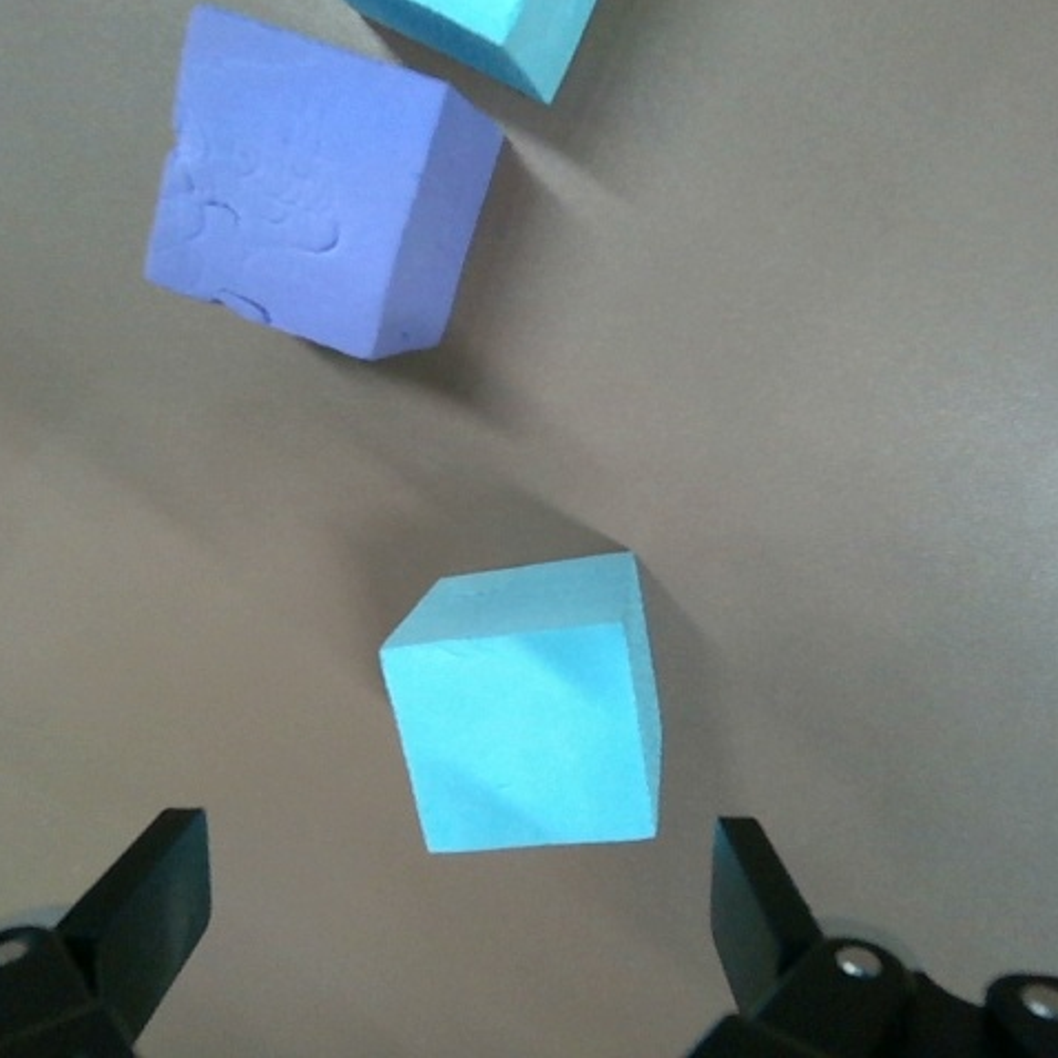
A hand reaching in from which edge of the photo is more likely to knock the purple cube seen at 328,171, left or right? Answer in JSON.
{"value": "left"}
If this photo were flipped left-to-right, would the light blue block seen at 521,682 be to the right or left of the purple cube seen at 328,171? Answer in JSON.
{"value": "left"}
